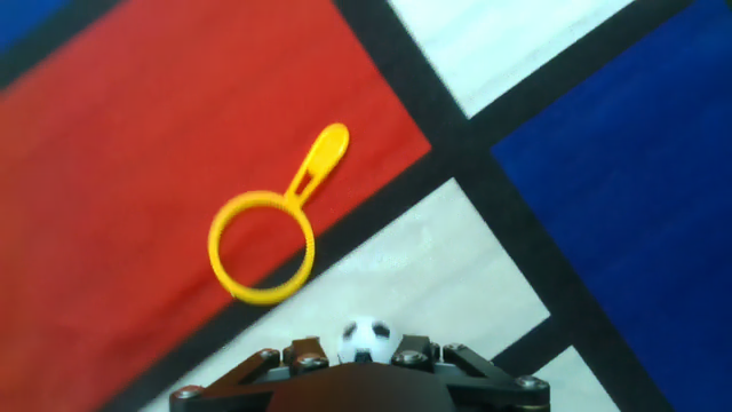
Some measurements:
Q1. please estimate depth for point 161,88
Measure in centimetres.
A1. The depth is 29.7 centimetres.

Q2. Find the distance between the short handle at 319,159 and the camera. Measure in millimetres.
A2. Roughly 299 millimetres from the viewpoint.

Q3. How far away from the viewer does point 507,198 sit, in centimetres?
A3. That's 30.1 centimetres.

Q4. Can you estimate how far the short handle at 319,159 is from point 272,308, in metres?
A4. About 0.091 metres apart.

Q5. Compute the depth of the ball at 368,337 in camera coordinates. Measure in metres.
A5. That's 0.297 metres.

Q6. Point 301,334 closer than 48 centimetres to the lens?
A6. yes

